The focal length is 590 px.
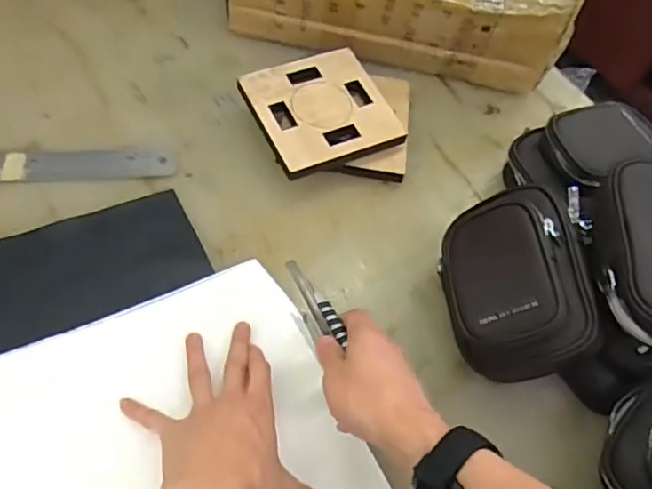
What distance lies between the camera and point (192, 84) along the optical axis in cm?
73.6

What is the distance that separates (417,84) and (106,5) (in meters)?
0.431

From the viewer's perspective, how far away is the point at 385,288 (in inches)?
24.77

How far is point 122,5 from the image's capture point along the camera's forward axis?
0.793 metres

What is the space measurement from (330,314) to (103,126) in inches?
14.69

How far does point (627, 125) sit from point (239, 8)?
500 millimetres

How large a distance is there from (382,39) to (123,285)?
443 mm

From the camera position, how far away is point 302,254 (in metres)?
0.632

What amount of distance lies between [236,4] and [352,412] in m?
0.561

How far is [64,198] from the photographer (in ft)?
2.073

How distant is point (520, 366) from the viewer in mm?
533

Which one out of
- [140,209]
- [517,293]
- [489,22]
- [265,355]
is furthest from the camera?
[489,22]

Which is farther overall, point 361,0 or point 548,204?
point 361,0

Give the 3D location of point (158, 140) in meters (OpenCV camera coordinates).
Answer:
(-0.197, -0.123, 0.693)

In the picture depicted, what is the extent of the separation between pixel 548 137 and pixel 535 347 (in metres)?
0.277

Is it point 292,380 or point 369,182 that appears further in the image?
point 369,182

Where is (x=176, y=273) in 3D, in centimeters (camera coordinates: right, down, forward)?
(-16.3, 3.1, 64.0)

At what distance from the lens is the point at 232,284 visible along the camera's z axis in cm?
59.9

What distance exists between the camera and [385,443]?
0.403 metres

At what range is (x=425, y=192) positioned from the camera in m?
0.689

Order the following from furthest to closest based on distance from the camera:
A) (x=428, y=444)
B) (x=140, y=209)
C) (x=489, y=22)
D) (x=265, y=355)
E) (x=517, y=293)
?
(x=489, y=22)
(x=140, y=209)
(x=265, y=355)
(x=517, y=293)
(x=428, y=444)

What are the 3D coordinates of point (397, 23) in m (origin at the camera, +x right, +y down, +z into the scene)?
(0.089, -0.276, 0.736)
